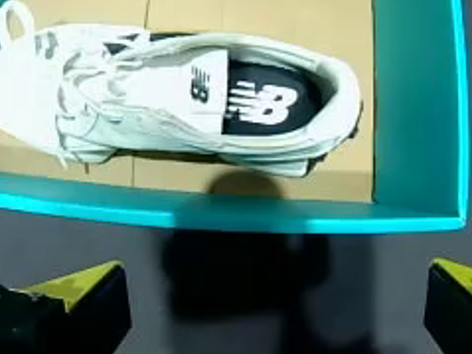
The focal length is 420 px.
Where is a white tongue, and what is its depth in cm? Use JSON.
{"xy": [186, 84], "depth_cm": 25.4}
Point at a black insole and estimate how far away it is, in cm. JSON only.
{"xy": [275, 99], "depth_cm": 30.6}
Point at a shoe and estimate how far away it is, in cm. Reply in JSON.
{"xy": [85, 93], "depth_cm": 24.7}
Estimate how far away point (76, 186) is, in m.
0.278
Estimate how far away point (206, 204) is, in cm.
25.6
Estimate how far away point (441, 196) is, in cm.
25.1
